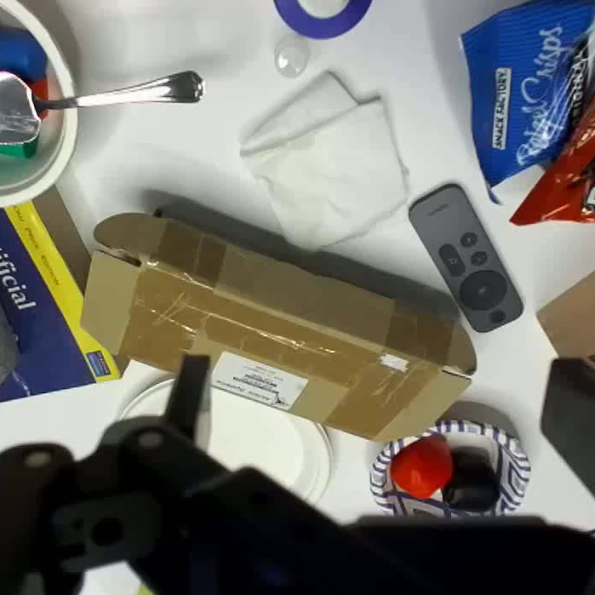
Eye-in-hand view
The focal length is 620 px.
- is the remote at [466, 254] over 20 mm wide
= Yes.
- How far from the camera would you say the patterned bowl at [514, 451] is (mm)?
= 580
- Along the viewing direction, how far away is the remote at [466, 254] (mm)?
= 508
